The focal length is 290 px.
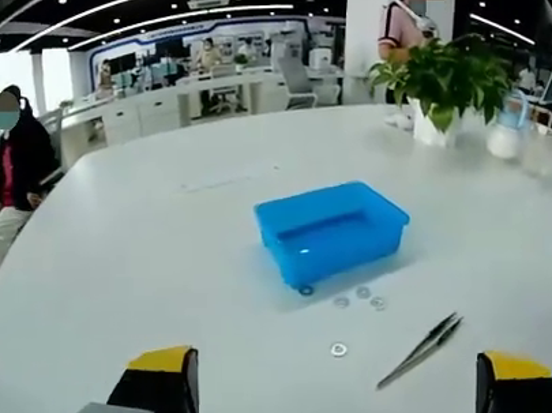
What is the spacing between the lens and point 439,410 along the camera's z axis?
168 mm

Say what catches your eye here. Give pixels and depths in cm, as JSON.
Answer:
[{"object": "tweezers", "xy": [423, 352], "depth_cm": 22.4}, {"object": "washers", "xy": [363, 295], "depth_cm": 30.1}, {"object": "blue container", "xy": [333, 231], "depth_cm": 40.4}]

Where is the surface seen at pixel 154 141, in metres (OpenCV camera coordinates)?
(-0.430, -0.222, 0.923)

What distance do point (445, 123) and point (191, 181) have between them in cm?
61.3

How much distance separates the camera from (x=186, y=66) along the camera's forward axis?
441.9cm

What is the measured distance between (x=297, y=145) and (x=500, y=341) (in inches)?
25.05

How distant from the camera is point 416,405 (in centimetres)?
17.9

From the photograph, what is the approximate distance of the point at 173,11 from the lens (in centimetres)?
403.7

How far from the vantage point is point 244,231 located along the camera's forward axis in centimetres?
43.0

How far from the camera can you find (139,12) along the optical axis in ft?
12.527

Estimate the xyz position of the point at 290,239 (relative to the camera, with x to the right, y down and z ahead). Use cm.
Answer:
(2.0, 4.5, 39.5)

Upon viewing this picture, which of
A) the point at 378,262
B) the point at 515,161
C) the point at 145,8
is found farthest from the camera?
the point at 145,8

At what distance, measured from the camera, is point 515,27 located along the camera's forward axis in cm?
282.8

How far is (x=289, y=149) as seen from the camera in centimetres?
71.8

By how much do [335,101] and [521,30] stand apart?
147.60 inches

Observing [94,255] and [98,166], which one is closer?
[94,255]

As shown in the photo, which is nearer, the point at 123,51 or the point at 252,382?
the point at 252,382

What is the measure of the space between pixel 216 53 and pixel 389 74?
4382mm
